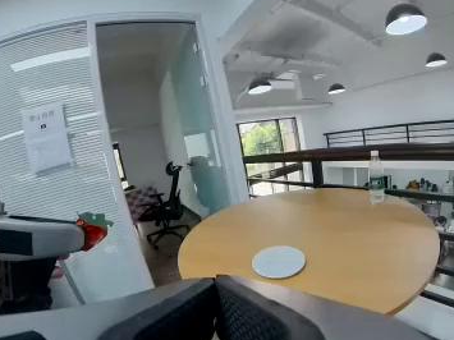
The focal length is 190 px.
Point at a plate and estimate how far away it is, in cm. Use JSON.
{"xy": [278, 261], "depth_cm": 53.5}
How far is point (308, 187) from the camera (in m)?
1.31
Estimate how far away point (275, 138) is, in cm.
640.9
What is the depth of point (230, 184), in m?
1.77
